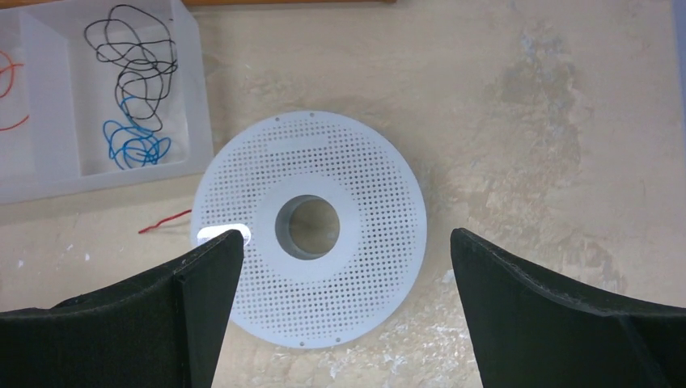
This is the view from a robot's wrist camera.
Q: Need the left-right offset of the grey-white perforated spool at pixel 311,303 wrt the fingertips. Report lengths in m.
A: It comes to 0.030 m left.
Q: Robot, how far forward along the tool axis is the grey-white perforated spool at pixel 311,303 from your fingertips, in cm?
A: The grey-white perforated spool at pixel 311,303: 3.2 cm.
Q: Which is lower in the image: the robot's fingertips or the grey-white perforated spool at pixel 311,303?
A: In the image, the grey-white perforated spool at pixel 311,303 appears lower than the robot's fingertips.
